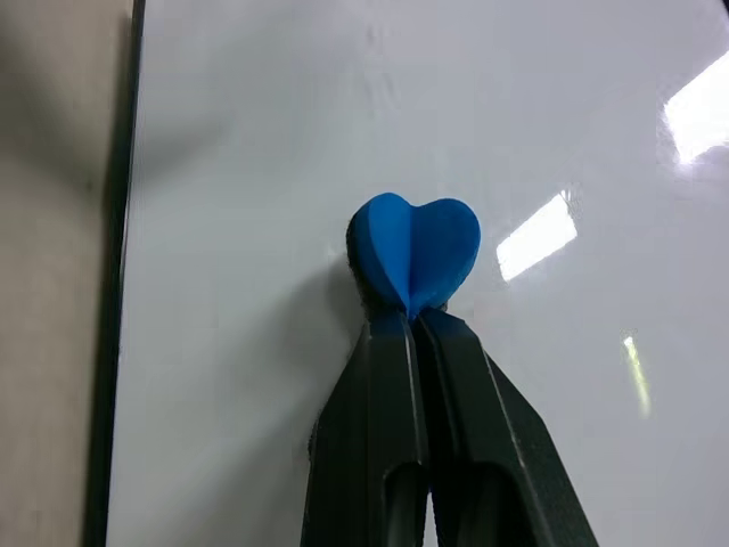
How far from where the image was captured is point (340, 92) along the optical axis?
14.6 centimetres

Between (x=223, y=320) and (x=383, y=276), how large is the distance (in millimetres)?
41

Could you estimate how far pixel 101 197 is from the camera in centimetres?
12.1

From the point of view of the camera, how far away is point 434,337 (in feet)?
0.257

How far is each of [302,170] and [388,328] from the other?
69 millimetres

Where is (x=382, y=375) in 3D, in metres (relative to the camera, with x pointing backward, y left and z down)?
(-0.068, -0.004, 0.016)

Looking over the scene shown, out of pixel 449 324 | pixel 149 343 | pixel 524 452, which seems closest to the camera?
pixel 524 452

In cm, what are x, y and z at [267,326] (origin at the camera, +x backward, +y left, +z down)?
(-11.0, 2.2, 1.3)

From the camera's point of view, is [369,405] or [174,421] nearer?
[369,405]

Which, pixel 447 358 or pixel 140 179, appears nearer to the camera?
pixel 447 358

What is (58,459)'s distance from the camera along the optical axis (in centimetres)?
9.2

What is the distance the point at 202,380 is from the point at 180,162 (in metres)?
0.063

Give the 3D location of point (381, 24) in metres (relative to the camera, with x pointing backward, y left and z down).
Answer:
(-0.159, -0.008, -0.089)

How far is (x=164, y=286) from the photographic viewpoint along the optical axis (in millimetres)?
111

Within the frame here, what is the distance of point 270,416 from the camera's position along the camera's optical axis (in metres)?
0.102

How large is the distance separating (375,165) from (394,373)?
0.275ft

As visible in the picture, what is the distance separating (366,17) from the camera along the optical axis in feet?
0.521

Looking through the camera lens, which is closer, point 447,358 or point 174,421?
point 447,358

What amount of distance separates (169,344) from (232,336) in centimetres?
1.5

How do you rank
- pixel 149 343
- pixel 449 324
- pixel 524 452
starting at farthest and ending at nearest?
pixel 149 343 > pixel 449 324 > pixel 524 452

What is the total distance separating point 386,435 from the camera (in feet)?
0.198

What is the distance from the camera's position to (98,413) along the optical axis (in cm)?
10.0
